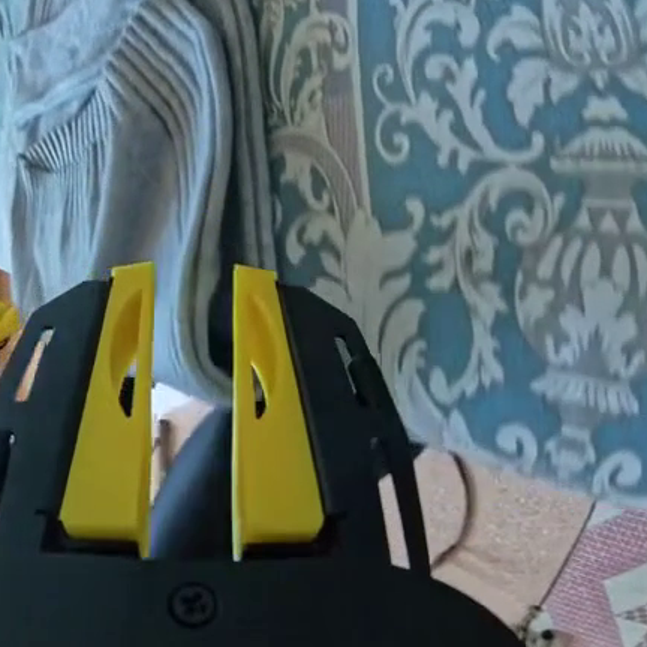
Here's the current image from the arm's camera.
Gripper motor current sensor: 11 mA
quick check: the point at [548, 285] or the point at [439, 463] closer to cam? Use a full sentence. Between the point at [548, 285] and the point at [439, 463], the one more in the foreground is the point at [548, 285].
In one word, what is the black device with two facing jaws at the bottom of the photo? Gripper
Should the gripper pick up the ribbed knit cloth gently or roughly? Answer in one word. Gently
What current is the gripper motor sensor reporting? 11 mA
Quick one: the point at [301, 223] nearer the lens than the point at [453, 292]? no
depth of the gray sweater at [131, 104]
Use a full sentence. The distance between the lens and the gray sweater at [131, 104] is 11.5 inches.
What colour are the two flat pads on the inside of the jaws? The pads are yellow.
